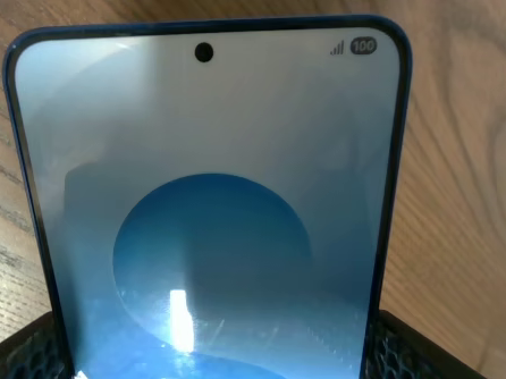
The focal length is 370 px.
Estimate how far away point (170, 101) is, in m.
0.07
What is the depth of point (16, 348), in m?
0.07
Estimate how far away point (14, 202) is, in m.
0.17
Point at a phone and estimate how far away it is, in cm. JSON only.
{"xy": [210, 129], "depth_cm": 7.1}
